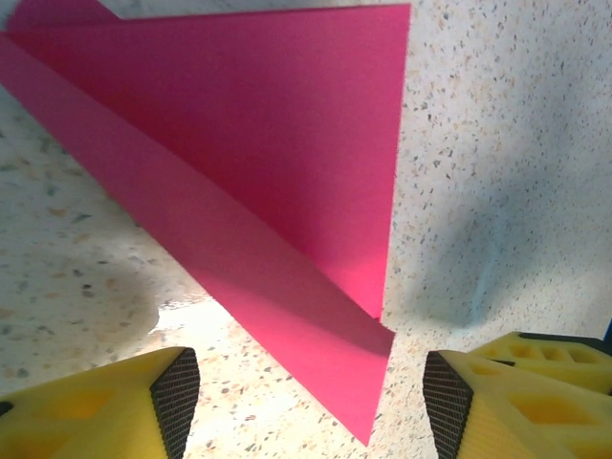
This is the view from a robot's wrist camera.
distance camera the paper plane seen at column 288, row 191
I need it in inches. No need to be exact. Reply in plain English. The paper plane seen at column 288, row 191 has a depth from the camera of 4 in.
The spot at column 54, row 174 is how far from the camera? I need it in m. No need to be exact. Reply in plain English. In this image, the depth of the spot at column 54, row 174 is roughly 0.08 m.
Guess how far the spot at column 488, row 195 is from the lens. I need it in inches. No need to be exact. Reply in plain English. The camera sees the spot at column 488, row 195 at a depth of 8 in.
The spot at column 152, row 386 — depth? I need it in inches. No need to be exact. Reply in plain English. The spot at column 152, row 386 has a depth from the camera of 3 in.
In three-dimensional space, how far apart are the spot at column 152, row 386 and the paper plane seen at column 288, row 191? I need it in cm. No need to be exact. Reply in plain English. Taking depth into account, the spot at column 152, row 386 and the paper plane seen at column 288, row 191 are 6 cm apart.
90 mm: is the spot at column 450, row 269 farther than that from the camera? yes
